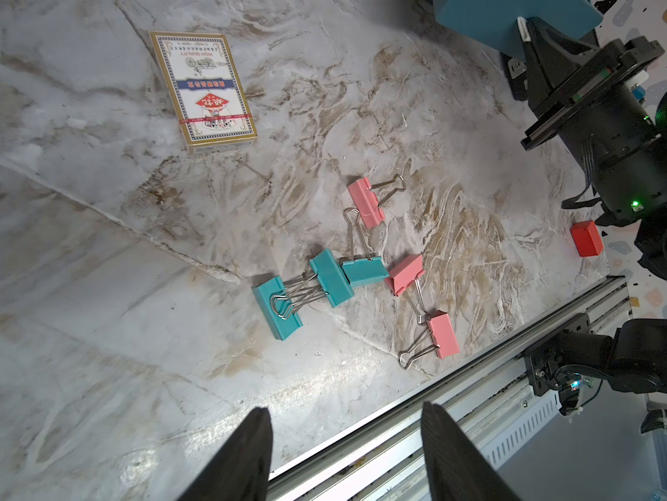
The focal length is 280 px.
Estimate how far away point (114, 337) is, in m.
0.209
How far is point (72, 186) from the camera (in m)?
0.205
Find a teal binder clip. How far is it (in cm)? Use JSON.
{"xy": [332, 279], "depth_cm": 27.6}
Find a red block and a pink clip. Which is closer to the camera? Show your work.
Red block: at (584, 232), depth ≈ 52.2 cm
Pink clip: at (407, 272), depth ≈ 32.6 cm
Depths: 32.6 < 52.2
Closer to the camera: pink clip
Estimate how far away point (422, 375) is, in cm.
34.2
